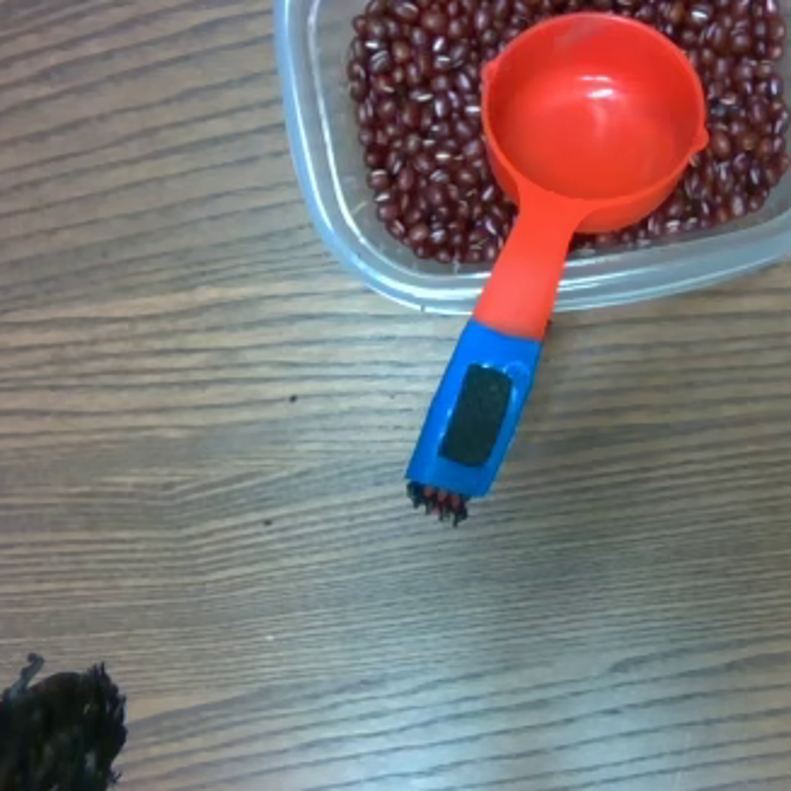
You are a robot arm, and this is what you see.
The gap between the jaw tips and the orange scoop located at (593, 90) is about 8in.
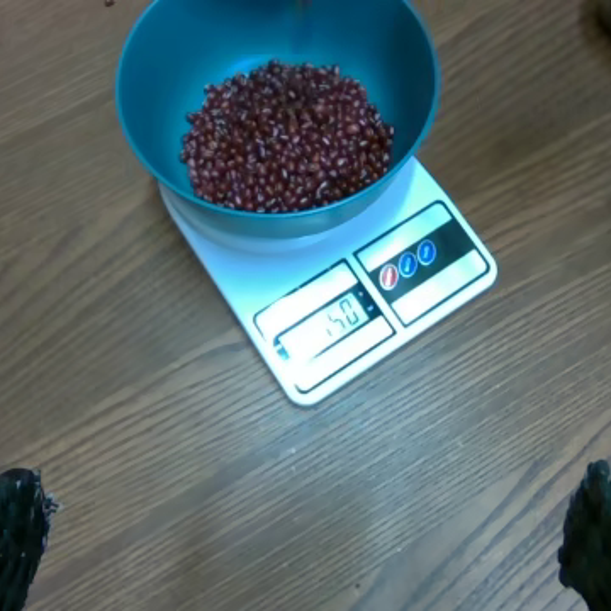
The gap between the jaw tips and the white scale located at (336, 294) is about 10in.
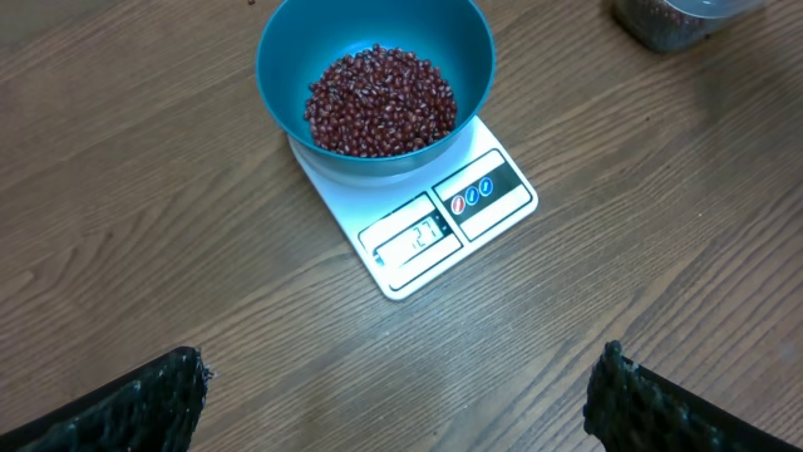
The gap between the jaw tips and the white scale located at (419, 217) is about 10in.
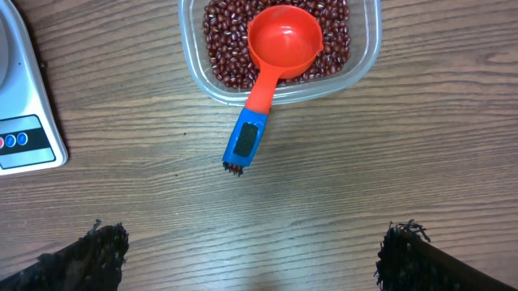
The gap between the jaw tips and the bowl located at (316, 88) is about 6in.
